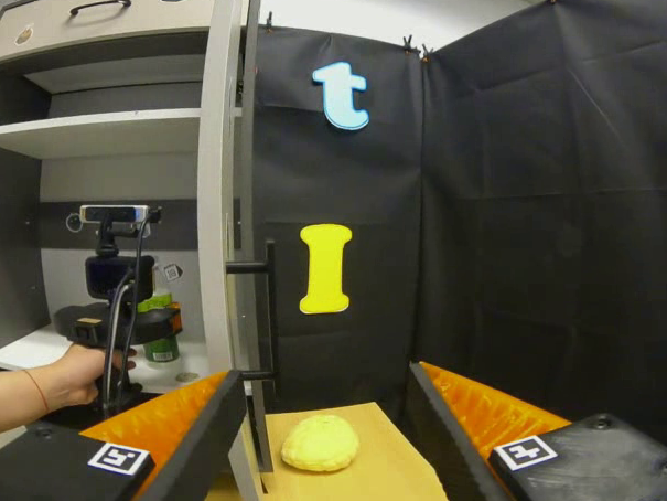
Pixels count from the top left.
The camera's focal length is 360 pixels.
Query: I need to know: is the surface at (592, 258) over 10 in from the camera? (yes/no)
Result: Yes
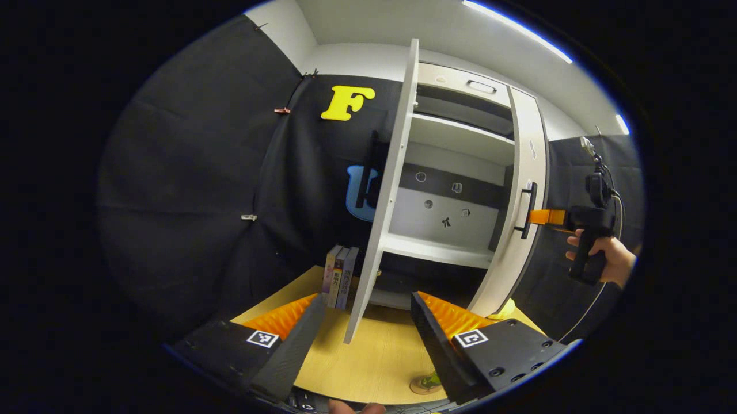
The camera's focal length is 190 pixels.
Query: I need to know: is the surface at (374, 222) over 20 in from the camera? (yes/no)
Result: No
